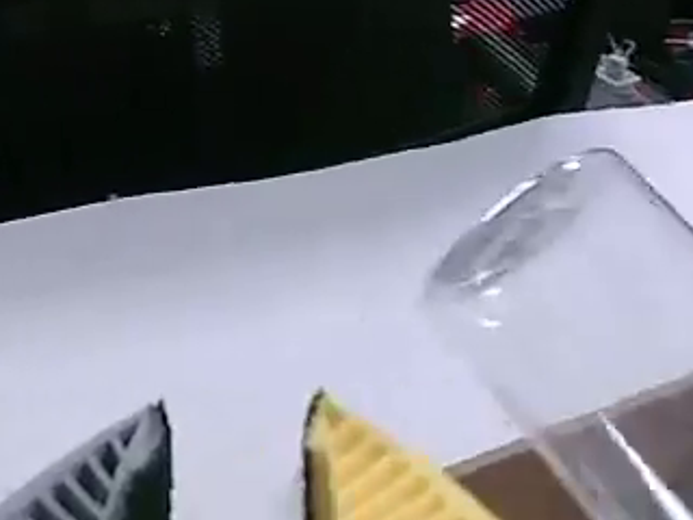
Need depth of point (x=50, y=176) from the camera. Roughly 587 millimeters from the viewpoint.
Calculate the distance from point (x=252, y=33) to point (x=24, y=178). It comes to 167 millimeters.
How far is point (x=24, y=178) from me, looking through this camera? Somewhere near 583 millimeters.
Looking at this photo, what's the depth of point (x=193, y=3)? Maybe 534 millimeters.
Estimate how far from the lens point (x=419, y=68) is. Point (x=419, y=68) sits about 602 millimeters away.
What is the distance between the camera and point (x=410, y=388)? It's 351 millimeters away.
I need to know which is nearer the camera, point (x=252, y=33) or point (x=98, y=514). Point (x=98, y=514), it seems.
